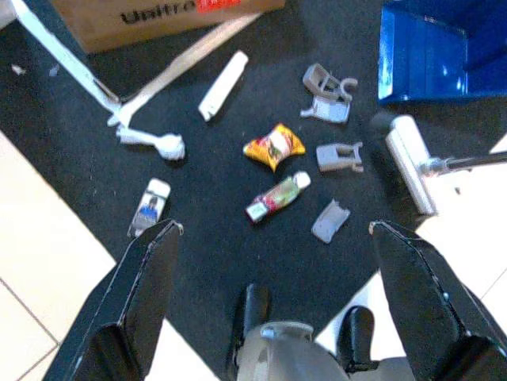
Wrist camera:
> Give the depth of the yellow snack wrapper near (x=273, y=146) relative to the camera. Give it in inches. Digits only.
26.5
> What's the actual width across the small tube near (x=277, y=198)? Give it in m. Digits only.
0.049
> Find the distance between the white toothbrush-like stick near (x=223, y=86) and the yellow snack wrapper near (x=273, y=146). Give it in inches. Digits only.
6.7
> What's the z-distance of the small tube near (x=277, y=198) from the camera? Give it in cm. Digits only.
68.3
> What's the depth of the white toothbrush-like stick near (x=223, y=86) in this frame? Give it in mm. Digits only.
687
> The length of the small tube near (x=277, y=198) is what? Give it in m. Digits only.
0.159
